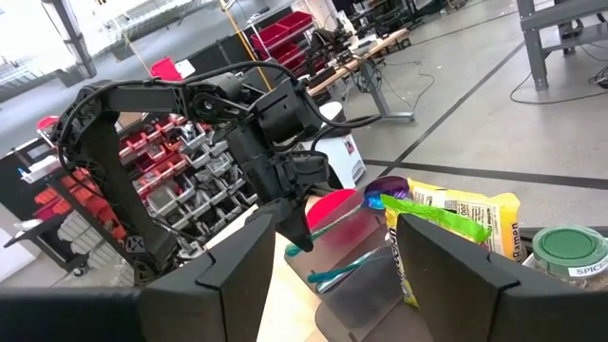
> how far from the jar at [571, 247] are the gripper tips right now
The jar at [571, 247] is 23.1 cm away.
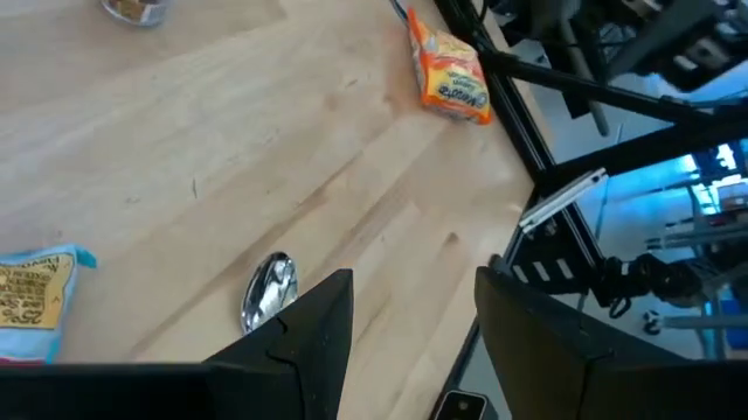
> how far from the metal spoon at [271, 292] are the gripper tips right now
The metal spoon at [271, 292] is 16.8 cm away.
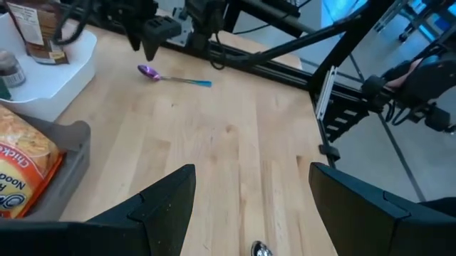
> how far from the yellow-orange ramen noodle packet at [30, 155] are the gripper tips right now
The yellow-orange ramen noodle packet at [30, 155] is 32.9 cm away.
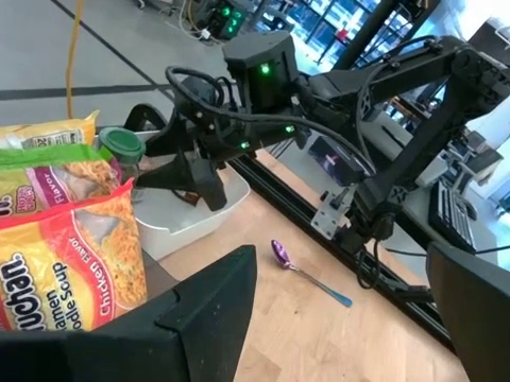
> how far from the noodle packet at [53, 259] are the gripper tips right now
The noodle packet at [53, 259] is 22.3 cm away.
